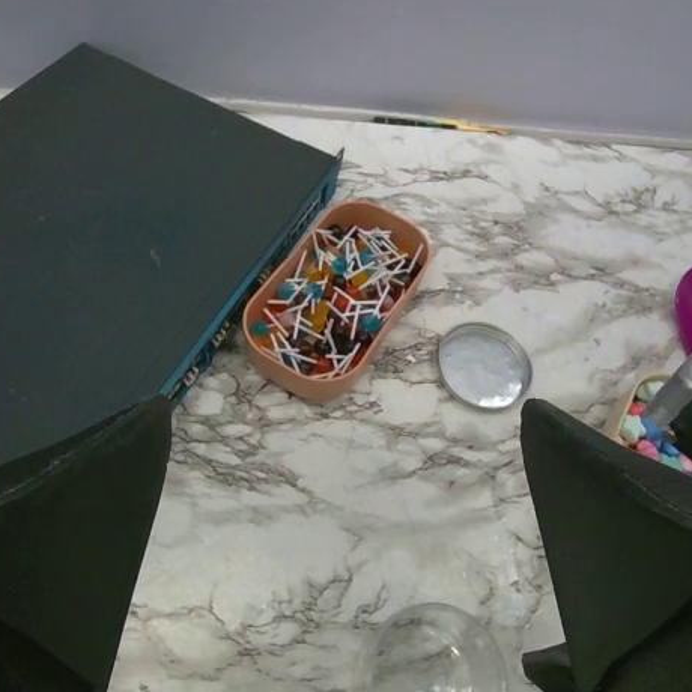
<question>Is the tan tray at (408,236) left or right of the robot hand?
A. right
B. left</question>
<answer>A. right</answer>
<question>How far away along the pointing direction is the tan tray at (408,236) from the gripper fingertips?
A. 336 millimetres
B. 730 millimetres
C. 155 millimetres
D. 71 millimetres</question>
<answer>A. 336 millimetres</answer>
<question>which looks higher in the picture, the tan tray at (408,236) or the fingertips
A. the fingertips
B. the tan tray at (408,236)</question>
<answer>B. the tan tray at (408,236)</answer>
